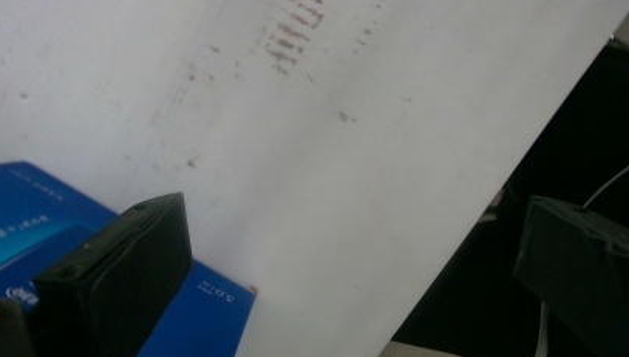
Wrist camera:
In this photo, of point 560,68 and the blue box at 210,320, the one closer to the camera is the blue box at 210,320.
Point 198,121 appears at a camera distance of 303 mm.
From point 212,266 to the blue box at 210,320 it is 74 mm.
Of point 215,345 and point 404,121, the one farther from the camera is point 404,121.
The distance from point 10,294 to point 215,345 is 124 mm.
The distance from the camera to point 10,294 comes out to 185 mm.
